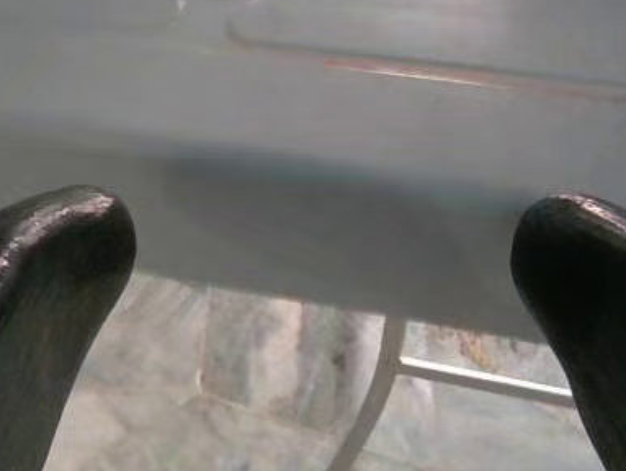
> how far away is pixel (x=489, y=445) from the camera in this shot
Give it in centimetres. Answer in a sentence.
Pixel (x=489, y=445) has a depth from the camera of 84.6cm.
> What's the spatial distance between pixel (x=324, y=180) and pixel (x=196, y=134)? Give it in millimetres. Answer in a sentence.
Pixel (x=324, y=180) and pixel (x=196, y=134) sit about 25mm from each other.
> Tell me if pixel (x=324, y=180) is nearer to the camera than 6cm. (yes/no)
No
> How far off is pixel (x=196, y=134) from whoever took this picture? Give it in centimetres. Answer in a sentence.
From the lens, pixel (x=196, y=134) is about 12.1cm away.
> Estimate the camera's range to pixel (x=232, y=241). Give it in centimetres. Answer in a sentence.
Pixel (x=232, y=241) appears at a camera distance of 12.9cm.
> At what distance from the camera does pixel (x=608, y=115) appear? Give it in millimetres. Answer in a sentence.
Pixel (x=608, y=115) lies at roughly 122mm from the camera.
